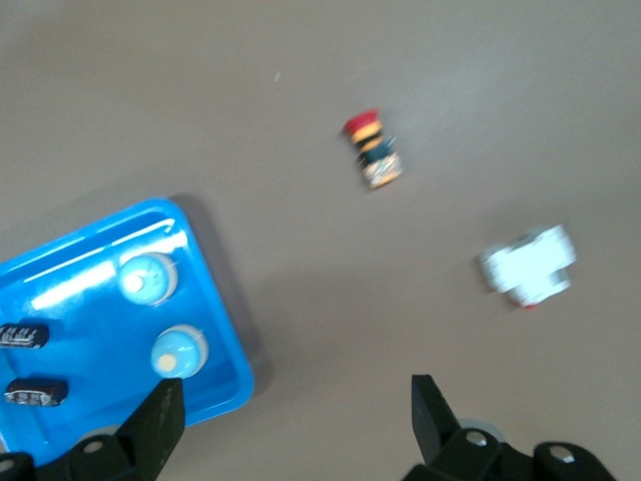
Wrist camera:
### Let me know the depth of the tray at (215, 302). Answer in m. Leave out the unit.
0.437

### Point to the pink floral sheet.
pink floral sheet not found

